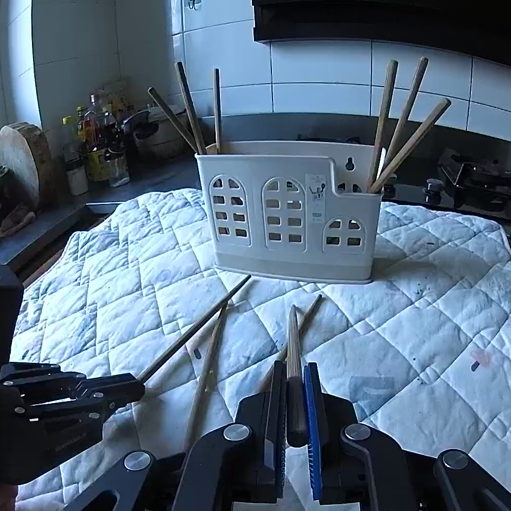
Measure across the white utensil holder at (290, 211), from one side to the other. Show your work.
True size ≈ 15.7 cm
Edge pixels: (284, 278), (290, 141)
Apparent size = √((290 − 284)² + (278 − 141)²) = 137 px
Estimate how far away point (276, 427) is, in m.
0.08
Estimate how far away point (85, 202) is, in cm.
72.1
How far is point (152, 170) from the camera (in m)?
0.87
